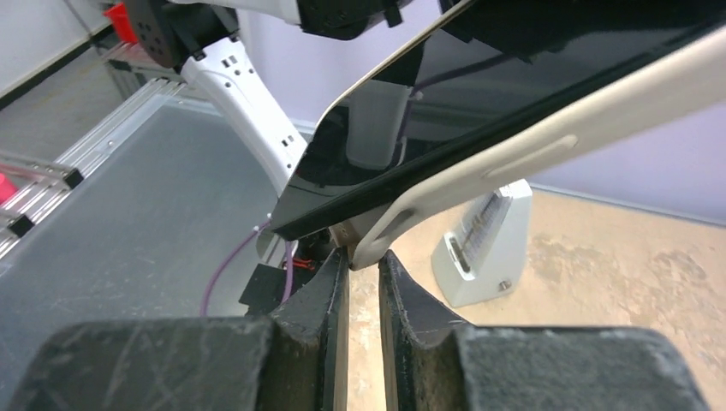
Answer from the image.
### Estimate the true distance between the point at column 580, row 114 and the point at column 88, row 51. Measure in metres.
3.328 m

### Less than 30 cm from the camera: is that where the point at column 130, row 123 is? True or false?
false

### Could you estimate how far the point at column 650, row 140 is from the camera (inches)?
24.1 in

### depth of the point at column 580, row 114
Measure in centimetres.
6.0 cm

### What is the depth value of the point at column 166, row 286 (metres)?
0.532 m

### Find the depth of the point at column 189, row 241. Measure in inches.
22.9 in

